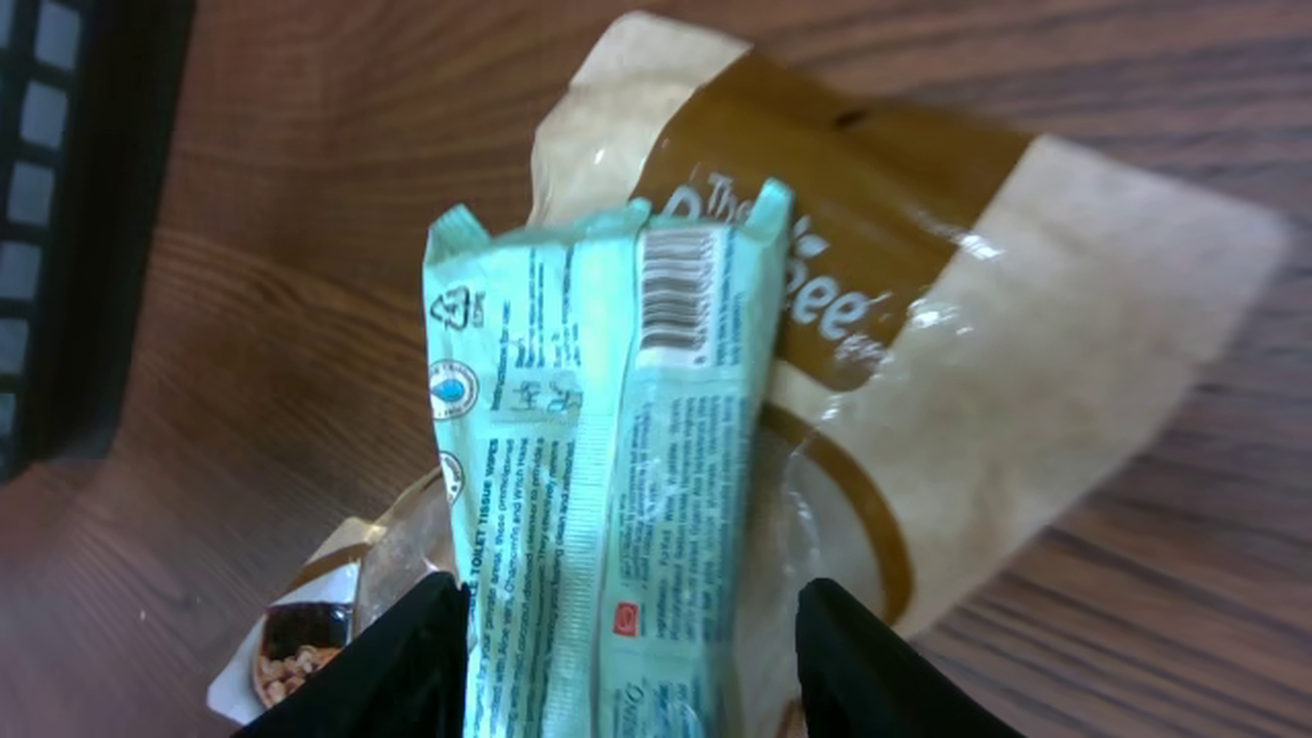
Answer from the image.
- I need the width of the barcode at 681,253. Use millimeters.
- 14 millimeters
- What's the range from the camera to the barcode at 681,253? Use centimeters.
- 13 centimeters
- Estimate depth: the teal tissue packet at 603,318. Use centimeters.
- 13 centimeters
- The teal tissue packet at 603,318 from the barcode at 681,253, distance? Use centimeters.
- 2 centimeters
